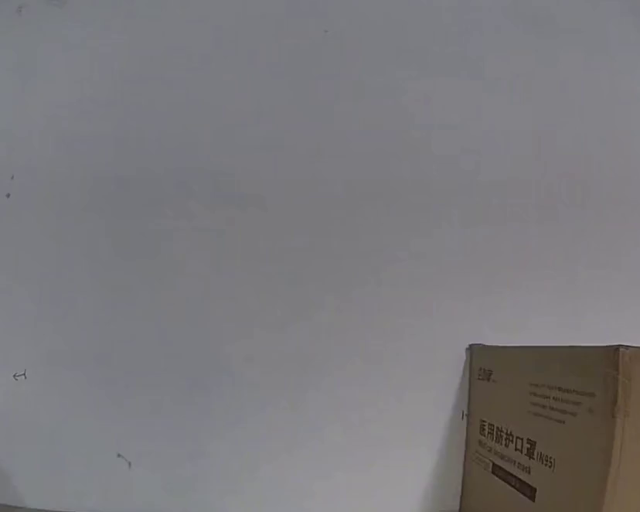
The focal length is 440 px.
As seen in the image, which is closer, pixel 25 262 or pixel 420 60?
pixel 25 262

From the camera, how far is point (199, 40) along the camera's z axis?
1.265 m

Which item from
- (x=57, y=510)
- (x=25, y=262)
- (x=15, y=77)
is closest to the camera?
(x=57, y=510)

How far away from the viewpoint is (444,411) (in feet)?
3.540

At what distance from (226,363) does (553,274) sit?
94.8 centimetres

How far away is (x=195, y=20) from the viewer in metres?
1.283

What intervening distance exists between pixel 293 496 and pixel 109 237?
2.804 feet

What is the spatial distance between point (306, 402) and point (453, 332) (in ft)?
1.415

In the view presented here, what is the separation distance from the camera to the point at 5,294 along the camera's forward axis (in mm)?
1069

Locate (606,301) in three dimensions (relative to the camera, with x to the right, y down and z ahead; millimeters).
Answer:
(870, 86, 1162)

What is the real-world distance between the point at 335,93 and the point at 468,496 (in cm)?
116.6

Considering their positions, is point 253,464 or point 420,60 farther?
point 420,60

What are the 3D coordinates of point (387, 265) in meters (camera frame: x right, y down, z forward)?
(0.176, 0.022, 1.147)

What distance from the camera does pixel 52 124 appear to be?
1.187m

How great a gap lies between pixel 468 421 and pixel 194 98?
1177 mm

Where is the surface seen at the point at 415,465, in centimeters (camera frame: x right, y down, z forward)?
(25.9, 54.0, 104.2)

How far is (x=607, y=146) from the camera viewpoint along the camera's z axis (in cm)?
125.4

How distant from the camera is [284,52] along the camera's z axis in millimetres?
1264

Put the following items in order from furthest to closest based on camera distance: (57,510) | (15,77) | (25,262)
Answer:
(15,77), (25,262), (57,510)

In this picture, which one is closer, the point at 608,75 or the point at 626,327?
the point at 626,327

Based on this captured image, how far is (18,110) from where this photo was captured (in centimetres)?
119.6

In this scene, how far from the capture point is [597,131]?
1261 mm

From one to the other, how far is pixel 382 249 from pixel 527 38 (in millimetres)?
935
